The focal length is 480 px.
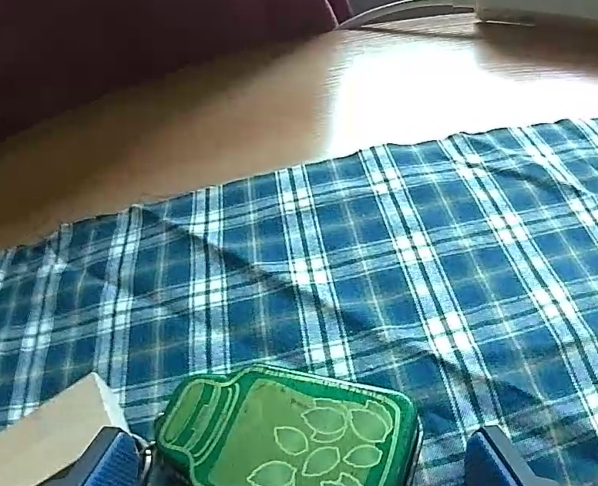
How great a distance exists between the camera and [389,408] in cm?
10.5

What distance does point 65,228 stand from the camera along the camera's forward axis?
213 millimetres

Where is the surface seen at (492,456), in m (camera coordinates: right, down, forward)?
(0.044, 0.047, 0.092)

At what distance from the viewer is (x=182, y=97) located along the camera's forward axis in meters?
0.306

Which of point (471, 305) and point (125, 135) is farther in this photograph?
point (125, 135)

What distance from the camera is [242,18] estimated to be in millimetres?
338

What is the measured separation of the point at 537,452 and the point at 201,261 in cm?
13.6

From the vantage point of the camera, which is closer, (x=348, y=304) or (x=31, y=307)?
(x=348, y=304)

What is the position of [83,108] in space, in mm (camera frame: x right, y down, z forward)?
(-169, -110, 337)

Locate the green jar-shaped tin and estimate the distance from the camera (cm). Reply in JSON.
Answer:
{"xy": [293, 465], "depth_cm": 9.9}

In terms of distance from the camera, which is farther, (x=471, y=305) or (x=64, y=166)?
(x=64, y=166)

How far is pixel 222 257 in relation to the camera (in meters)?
0.180

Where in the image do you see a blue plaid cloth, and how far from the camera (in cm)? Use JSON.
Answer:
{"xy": [455, 261], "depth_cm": 16.0}

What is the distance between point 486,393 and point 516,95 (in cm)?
18.5

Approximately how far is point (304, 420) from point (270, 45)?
0.309 m

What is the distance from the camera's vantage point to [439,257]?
0.163 metres

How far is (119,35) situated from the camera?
0.341m

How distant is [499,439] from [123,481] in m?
0.092

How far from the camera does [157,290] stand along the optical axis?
174 millimetres
